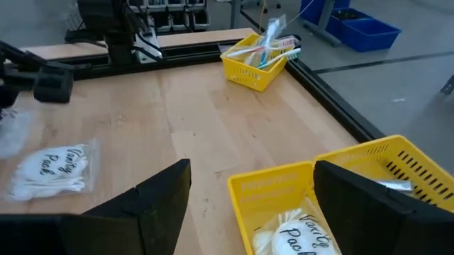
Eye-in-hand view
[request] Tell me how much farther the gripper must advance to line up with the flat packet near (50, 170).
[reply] ~6.4 in
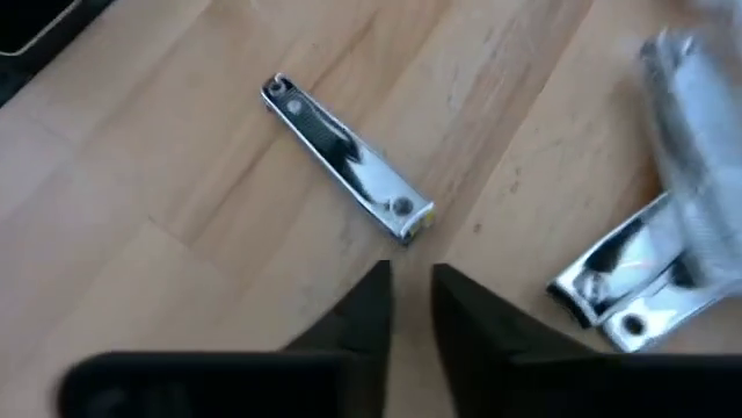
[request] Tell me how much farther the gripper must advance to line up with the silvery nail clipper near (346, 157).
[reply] ~1.1 in
